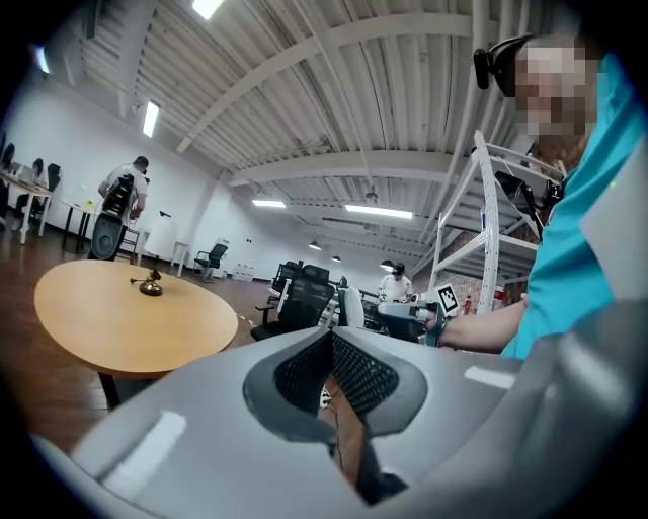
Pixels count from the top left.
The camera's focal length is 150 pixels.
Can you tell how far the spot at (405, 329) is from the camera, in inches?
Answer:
That's 11.0 in.
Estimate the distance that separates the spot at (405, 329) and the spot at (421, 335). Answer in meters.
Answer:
It's about 0.047 m.
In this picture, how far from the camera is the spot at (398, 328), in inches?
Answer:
About 11.2 in from the camera.
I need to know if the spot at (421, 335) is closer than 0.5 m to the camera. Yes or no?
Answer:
Yes.
